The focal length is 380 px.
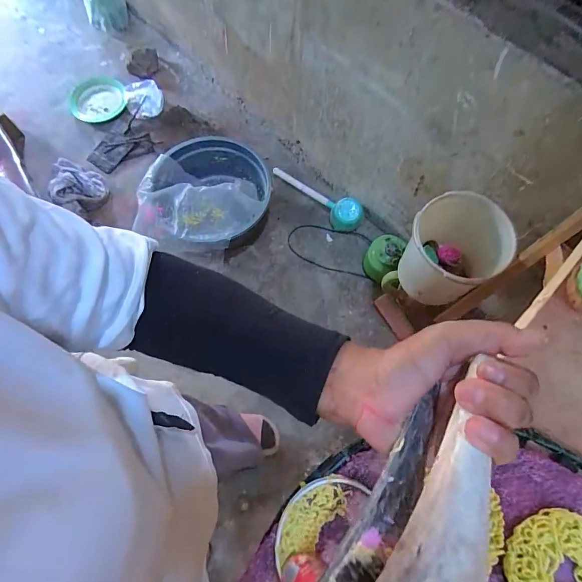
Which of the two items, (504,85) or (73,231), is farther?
(504,85)

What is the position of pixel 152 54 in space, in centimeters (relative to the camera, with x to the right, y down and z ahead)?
(-68.7, -116.7, 186.9)

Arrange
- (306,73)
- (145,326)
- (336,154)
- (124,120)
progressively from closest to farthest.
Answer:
1. (145,326)
2. (306,73)
3. (336,154)
4. (124,120)

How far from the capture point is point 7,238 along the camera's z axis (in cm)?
20.0

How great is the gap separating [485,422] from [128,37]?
2151mm

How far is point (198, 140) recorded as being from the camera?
1.30 meters

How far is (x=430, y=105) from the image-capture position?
0.94 meters

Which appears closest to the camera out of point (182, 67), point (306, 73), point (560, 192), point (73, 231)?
point (73, 231)

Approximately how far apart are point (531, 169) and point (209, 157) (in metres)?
1.00

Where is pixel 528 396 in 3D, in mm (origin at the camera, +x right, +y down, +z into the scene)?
(134, 59, 212)

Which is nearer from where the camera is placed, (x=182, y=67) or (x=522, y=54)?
(x=522, y=54)

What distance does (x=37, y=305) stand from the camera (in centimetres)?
21.5

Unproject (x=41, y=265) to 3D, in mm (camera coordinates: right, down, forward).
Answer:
(-142, -15, 216)

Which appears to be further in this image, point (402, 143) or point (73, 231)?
point (402, 143)

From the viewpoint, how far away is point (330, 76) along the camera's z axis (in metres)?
1.16

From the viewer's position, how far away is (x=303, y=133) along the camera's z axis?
138.1 cm

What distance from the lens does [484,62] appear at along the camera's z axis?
0.78m

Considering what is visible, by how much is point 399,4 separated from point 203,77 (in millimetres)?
1136

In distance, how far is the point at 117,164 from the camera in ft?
4.91

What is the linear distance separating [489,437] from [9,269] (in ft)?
0.86

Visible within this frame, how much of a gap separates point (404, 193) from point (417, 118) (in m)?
0.26

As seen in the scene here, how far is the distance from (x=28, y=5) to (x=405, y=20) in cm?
203.9

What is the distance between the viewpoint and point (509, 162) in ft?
2.93
